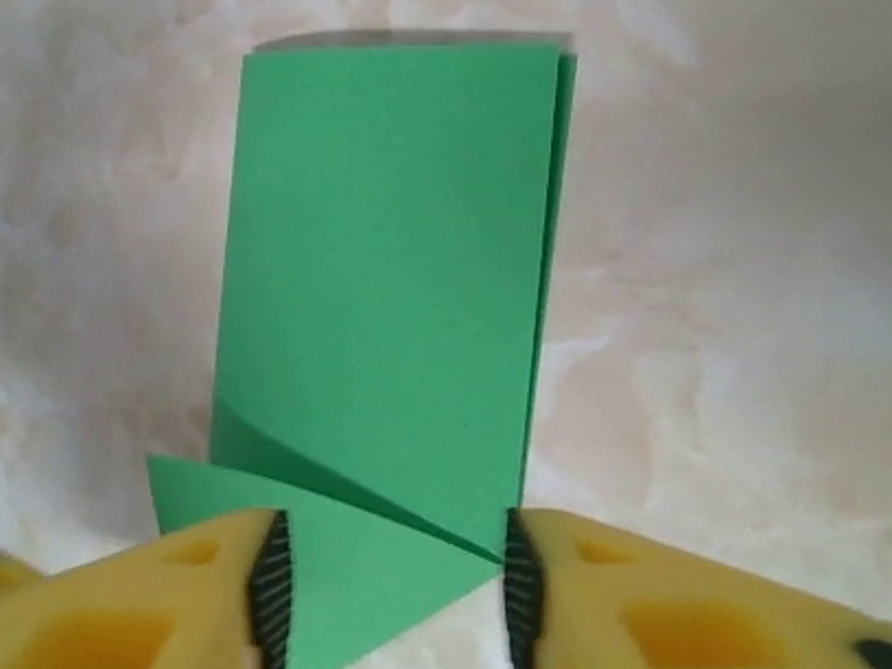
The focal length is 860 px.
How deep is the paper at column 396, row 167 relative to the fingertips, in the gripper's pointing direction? 103 millimeters
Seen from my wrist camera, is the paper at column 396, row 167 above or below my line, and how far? up by 3 millimeters
